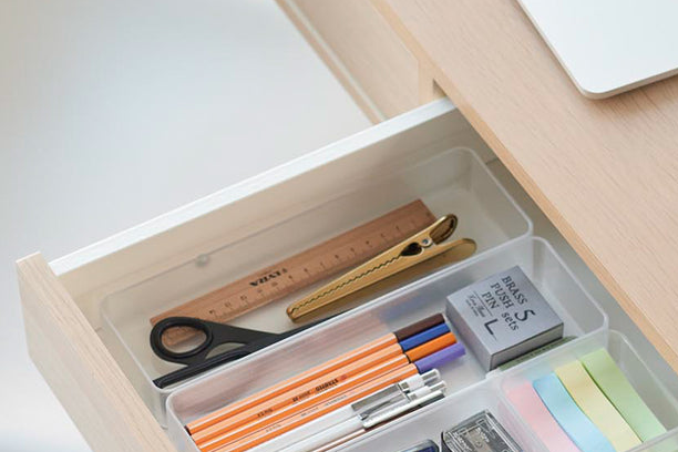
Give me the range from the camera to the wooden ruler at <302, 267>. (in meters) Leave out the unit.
1.30
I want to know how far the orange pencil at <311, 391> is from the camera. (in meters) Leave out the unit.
1.24
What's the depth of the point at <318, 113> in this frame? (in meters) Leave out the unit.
1.51
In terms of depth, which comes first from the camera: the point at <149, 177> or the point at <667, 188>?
point at <667, 188>
